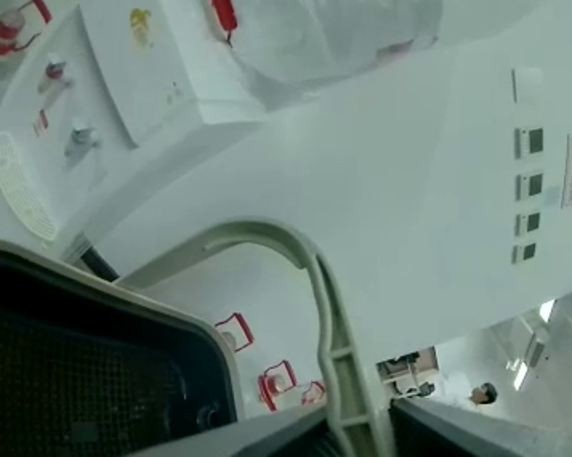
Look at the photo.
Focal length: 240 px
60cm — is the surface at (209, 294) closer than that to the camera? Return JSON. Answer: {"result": false}
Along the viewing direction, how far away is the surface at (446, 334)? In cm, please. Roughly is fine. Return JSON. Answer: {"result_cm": 77}
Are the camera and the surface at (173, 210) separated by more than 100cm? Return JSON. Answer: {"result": false}
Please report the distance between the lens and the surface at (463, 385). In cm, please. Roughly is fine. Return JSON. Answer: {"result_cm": 302}
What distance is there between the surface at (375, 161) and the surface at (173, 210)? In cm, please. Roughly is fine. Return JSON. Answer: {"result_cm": 54}
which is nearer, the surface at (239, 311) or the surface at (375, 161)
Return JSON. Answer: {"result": "surface at (375, 161)"}
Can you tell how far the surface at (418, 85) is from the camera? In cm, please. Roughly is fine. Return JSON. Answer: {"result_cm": 45}
